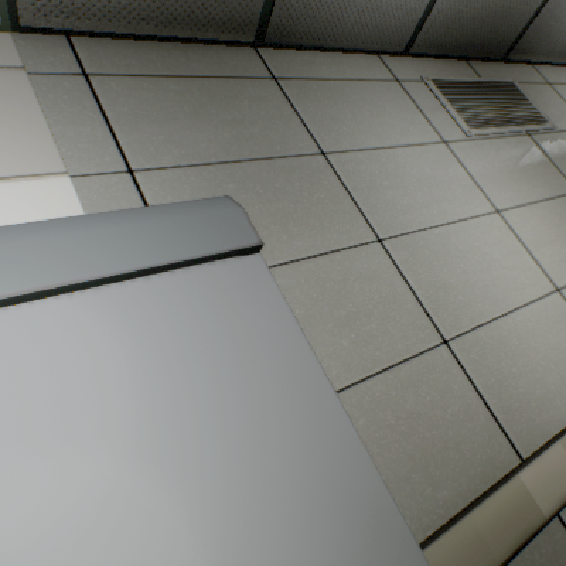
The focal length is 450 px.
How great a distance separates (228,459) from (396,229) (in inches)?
47.0

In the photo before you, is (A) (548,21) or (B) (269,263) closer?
(B) (269,263)

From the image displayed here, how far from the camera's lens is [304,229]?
173 cm

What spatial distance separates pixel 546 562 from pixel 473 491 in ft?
0.99

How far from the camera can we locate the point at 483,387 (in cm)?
157

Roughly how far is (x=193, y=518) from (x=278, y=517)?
20 cm

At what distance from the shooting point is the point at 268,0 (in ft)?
6.95

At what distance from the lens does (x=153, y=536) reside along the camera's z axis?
3.23ft

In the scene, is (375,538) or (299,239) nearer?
(375,538)

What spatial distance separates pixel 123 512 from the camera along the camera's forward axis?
39.2 inches

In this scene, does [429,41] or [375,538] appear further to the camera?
[429,41]

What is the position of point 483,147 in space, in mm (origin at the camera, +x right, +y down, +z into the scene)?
(1148, -765, 2497)

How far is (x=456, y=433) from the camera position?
1.43 meters

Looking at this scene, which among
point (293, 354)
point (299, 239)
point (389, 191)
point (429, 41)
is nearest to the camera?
point (293, 354)

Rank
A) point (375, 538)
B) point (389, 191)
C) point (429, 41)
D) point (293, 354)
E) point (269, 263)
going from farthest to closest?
1. point (429, 41)
2. point (389, 191)
3. point (269, 263)
4. point (293, 354)
5. point (375, 538)

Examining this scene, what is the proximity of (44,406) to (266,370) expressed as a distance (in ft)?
1.73

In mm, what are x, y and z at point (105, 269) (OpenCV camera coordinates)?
(-454, -31, 1250)

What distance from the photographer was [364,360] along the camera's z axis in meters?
1.49

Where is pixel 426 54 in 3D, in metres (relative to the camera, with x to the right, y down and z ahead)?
(0.92, -1.44, 2.84)

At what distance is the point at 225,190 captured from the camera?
1719 millimetres

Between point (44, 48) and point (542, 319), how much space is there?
2.26 metres

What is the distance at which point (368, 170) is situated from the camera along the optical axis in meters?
2.05

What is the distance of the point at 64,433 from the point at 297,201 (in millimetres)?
1135
